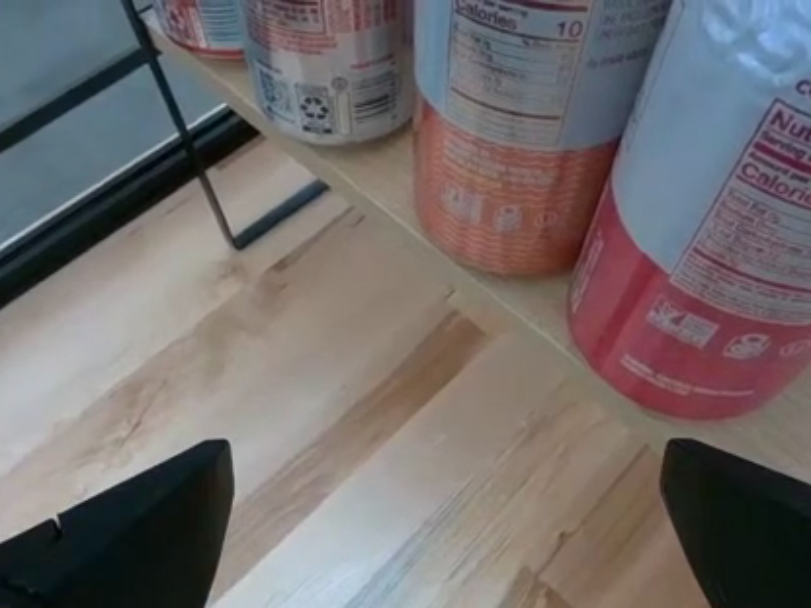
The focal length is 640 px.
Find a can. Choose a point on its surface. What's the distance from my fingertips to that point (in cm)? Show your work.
Where the fingertips would meet: pixel (448, 470), depth ≈ 11.0 cm
Can: pixel (530, 67), depth ≈ 13.2 cm
Ahead = object depth − fingertip depth = 13.2 − 11.0 = 2.2 cm
Right of the fingertips ≈ 1.9 cm
Down from the fingertips ≈ -8.0 cm
Total distance = √(ahead² + right² + down²) = √(2.2² + 1.9² + (-8.0)²) = 8.5 cm
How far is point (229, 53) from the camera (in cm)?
23.9
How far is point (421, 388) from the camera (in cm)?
33.7
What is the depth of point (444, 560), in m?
0.30
